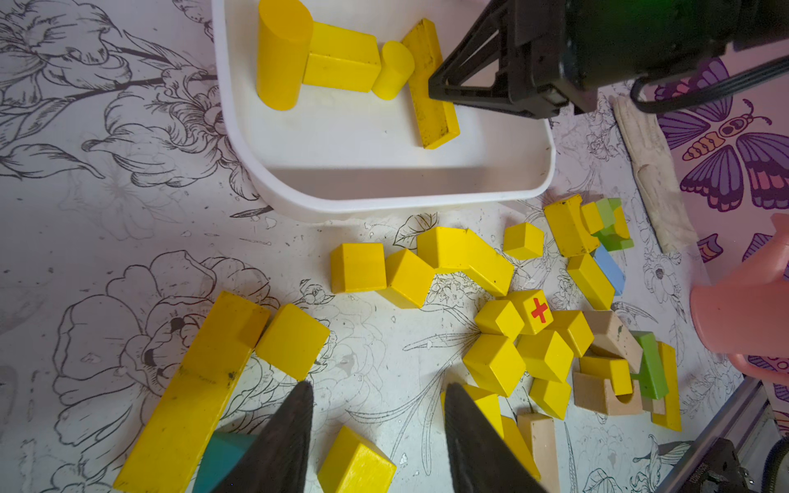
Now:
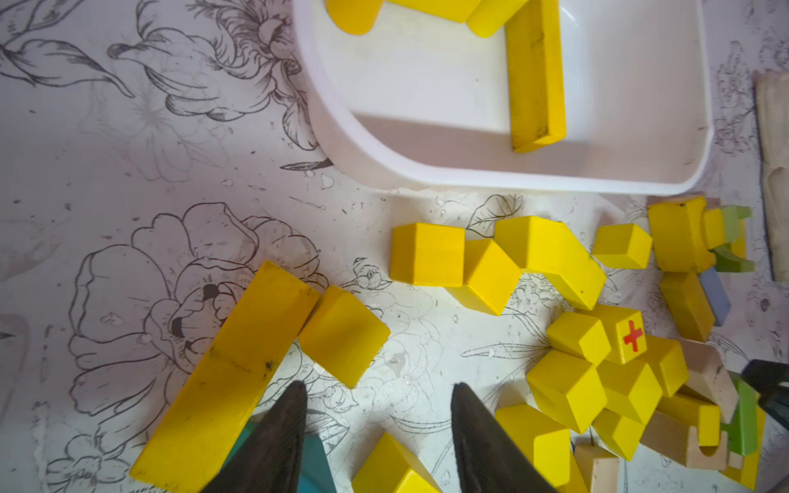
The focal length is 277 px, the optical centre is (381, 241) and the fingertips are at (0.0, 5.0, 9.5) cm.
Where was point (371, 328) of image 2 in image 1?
[314, 332]
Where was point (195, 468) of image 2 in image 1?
[172, 473]
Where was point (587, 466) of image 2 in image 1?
[527, 429]
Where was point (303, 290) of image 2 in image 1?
[256, 309]
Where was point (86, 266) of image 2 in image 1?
[67, 316]
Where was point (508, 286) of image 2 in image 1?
[426, 284]
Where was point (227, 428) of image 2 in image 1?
[198, 433]
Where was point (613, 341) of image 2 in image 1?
[524, 317]
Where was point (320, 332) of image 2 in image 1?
[273, 342]
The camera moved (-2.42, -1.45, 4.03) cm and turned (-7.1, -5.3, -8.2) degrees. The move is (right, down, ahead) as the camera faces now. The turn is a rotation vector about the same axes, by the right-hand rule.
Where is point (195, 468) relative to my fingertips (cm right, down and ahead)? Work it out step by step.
Same point in image 1: (172, 473)
Lens distortion: small
With the camera's turn undone = (172, 473) rotated by (7.1, 5.3, 8.2) degrees = (200, 383)
Disparity in y = 383 - 468 = -85 px
Pixels from centre = 383 - 241 = 142 px
Depth = (focal length * move down - pixels from centre * move ahead) / disparity = (277 * (-1.45) - 142 * 4.03) / (-85) = (-401.65 - 572.26) / (-85) = -973.91 / (-85) = 11.5 cm
Right of the camera ≈ -7.7 cm
Down from the camera ≈ 8.9 cm
Offset = (right, down, depth) - fingertips = (-7.7, 8.9, 11.5) - (0.0, 5.0, 9.5) = (-7.7, 3.9, 2.0) cm
Between the fingers? no
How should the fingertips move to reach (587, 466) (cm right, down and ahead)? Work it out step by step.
Same point in image 1: (527, 429)
Lens distortion: small
With the camera's turn undone = (527, 429) rotated by (7.1, 5.3, 8.2) degrees = (523, 410)
Disparity in x = 523 - 587 = -64 px
Pixels from centre = 523 - 381 = 142 px
Depth = (focal length * move right - pixels from centre * move ahead) / disparity = (277 * (-2.42) - 142 * 4.03) / (-64) = (-670.34 - 572.26) / (-64) = -1242.6 / (-64) = 19.4 cm
Right of the camera ≈ 14.5 cm
Down from the camera ≈ 14.8 cm
Offset = (right, down, depth) - fingertips = (14.5, 14.8, 19.4) - (0.0, 5.0, 9.5) = (14.5, 9.8, 9.9) cm
Between the fingers? no
